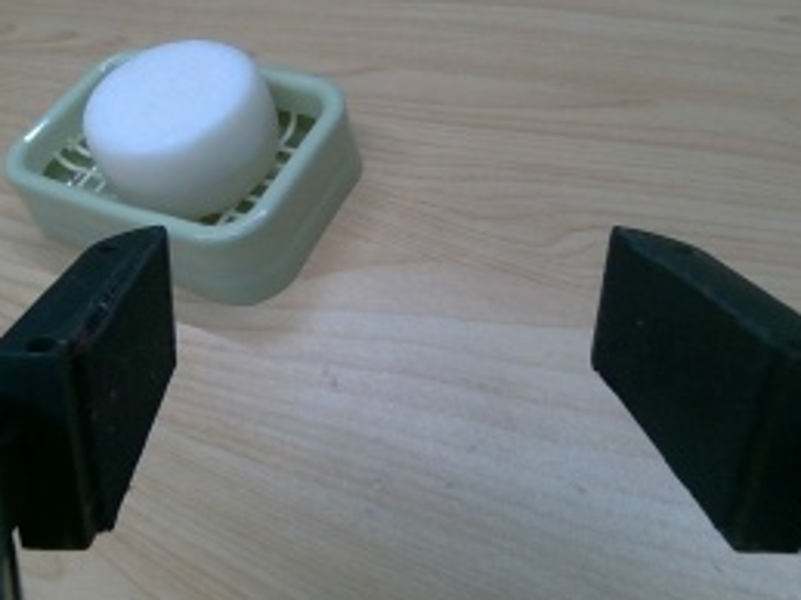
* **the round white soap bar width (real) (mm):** 61
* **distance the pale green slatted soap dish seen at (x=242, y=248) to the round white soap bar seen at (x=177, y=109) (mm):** 52
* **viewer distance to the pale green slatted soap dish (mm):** 213
